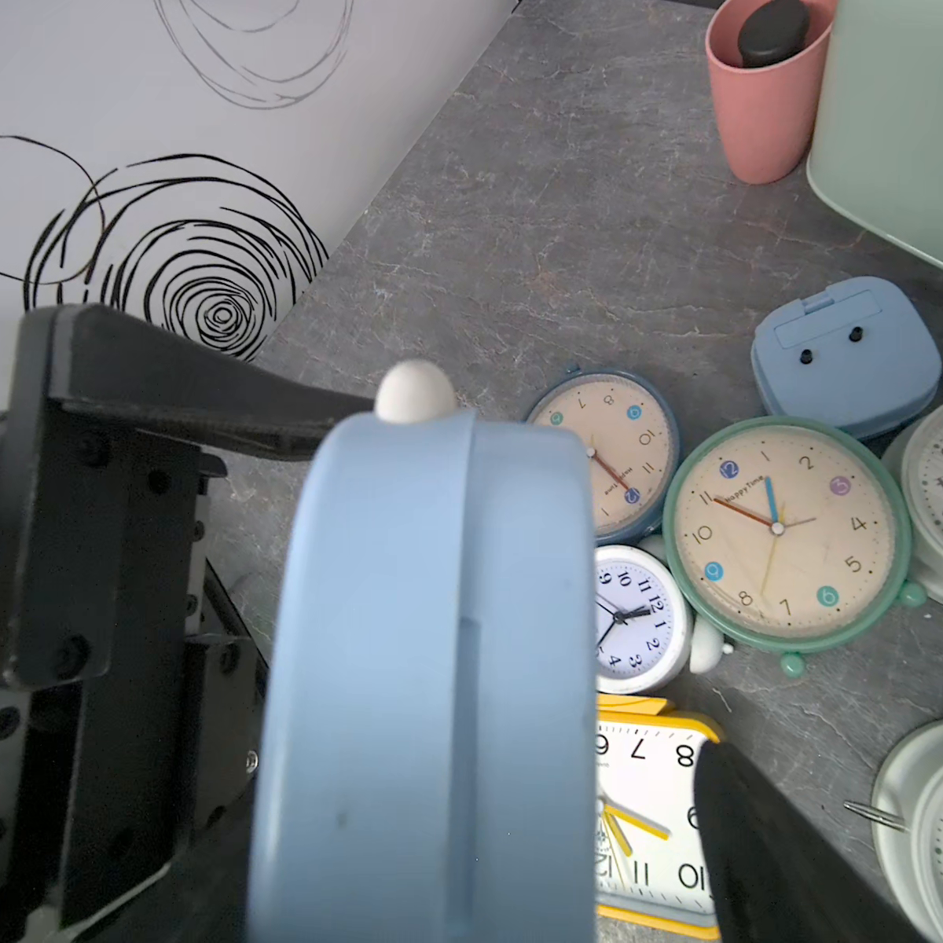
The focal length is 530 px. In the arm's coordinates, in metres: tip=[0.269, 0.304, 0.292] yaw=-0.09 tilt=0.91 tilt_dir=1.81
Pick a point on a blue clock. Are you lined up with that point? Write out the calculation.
Blue clock: at (609, 407)
Going straight down, the gripper lands at: (510, 770)
Error right in the picture ≈ -0.025 m (measured parallel to the ground, though from here the point appears right of the landing spot)
Error up in the picture ≈ 0.197 m
Picture right, in the arm's axes = (cos(yaw), sin(yaw)) = (cos(-0.09), sin(-0.09)) = (0.996, -0.090)
Picture up, in the arm's axes = (-sin(yaw), cos(yaw)) = (0.090, 0.996)
Move = error right × picture right + error up × picture up = -0.025 × (0.996, -0.090) + 0.197 × (0.090, 0.996) = (-0.007, 0.198) m
Goal = tip + move = (0.269, 0.304) + (-0.007, 0.198) = (0.262, 0.502) m
Length of the move = √((-0.007)² + 0.198²) = 0.198 m
Lined up (within 0.02 m)? 0.198 ≥ 0.02, so no
